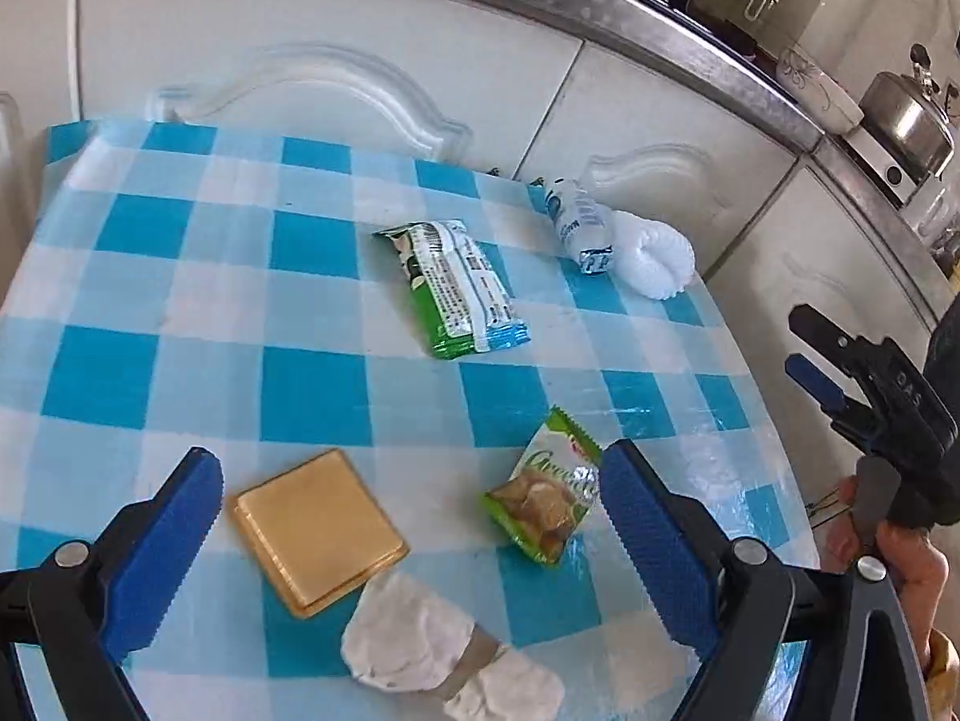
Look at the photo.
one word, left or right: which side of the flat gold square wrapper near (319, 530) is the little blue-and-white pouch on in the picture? right
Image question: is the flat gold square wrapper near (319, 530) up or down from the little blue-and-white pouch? down
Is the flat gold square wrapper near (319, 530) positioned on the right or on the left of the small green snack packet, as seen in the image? left
